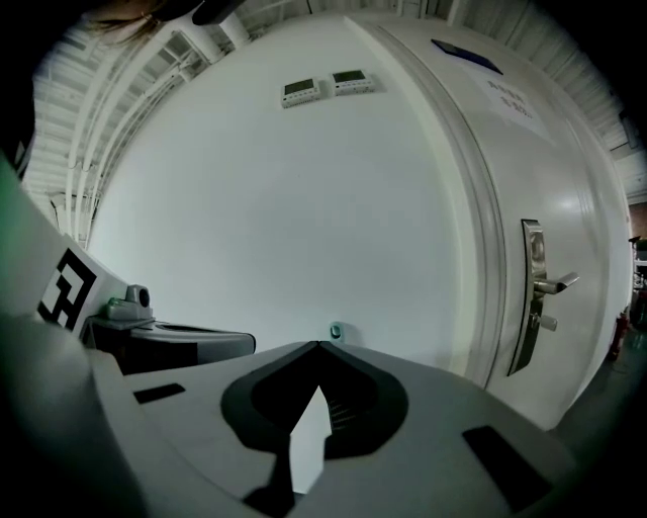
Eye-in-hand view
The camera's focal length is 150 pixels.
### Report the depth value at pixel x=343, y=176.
22.5 cm

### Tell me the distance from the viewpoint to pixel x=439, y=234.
20.2 cm

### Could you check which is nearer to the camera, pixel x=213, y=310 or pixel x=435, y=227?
pixel x=435, y=227

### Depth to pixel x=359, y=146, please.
21.8 cm

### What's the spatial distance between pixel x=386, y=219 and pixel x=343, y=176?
9.6 cm

